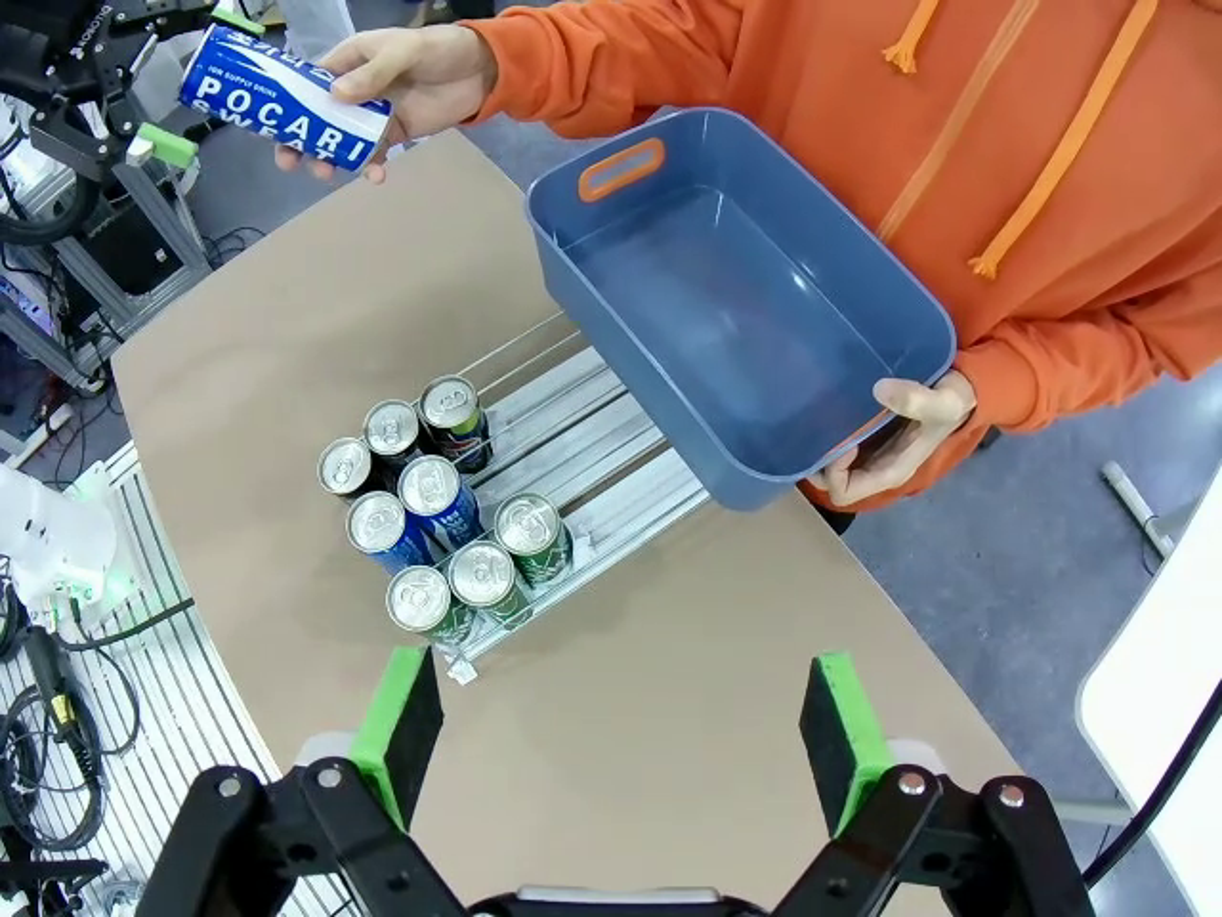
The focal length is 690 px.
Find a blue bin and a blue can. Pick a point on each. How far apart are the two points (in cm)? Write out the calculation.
Blue bin: pixel (739, 300), depth ≈ 52.4 cm
Blue can: pixel (434, 495), depth ≈ 54.1 cm
Gap across the image ≈ 28.9 cm
Depth gap = 54.1 - 52.4 = 1.7 cm
Straight-line distance = sqrt(gap across the image^2 + depth gap^2) = sqrt(28.9^2 + 1.7^2) = 28.9 cm
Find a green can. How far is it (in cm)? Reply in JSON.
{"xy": [422, 602], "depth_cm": 51.0}
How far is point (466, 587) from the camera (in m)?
0.515
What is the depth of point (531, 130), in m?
2.033
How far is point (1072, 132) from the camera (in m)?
0.318
